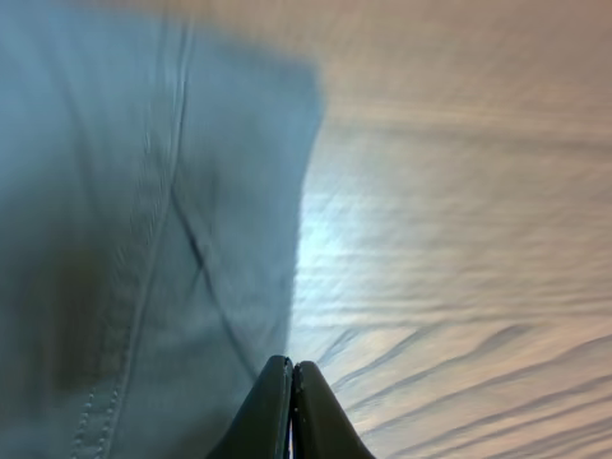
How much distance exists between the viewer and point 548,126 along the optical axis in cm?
20.9

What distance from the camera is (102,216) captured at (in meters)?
0.15

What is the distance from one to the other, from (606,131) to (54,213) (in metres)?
0.26

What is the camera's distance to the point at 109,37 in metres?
0.16

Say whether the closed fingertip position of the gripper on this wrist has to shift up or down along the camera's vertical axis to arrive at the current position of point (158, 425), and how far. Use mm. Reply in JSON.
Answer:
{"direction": "down", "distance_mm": 39}

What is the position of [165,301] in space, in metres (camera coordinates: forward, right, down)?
(0.156, -0.054, 0.027)

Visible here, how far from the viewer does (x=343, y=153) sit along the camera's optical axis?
0.589 ft

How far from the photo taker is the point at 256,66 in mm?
174

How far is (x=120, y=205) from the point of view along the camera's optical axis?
15.5cm

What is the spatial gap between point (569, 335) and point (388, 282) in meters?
0.10

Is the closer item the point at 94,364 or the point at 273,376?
the point at 273,376

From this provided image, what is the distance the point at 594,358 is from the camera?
0.665ft

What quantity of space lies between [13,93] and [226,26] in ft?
0.28

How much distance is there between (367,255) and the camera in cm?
17.8

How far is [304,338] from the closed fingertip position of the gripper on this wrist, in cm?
7.3

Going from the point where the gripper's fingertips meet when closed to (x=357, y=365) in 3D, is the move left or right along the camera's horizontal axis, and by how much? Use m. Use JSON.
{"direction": "right", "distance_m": 0.025}

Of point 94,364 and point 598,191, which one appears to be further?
point 598,191

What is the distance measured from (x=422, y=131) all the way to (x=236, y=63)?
0.09m

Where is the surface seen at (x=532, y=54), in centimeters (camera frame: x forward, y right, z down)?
(21.0, 11.4, -8.8)

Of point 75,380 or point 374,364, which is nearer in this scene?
point 75,380

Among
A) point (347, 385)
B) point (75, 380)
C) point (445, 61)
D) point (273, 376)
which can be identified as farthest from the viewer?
point (445, 61)

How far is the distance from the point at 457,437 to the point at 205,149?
0.16m

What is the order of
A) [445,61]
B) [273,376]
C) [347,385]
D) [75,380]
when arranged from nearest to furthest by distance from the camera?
[273,376] < [75,380] < [347,385] < [445,61]

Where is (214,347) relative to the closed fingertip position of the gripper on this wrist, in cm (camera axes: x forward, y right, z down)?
(6.4, -3.2, 1.2)

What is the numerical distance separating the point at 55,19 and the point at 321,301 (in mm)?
151

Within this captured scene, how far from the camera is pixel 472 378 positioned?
7.29 inches

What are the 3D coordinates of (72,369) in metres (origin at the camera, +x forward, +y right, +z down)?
(0.147, -0.085, 0.051)
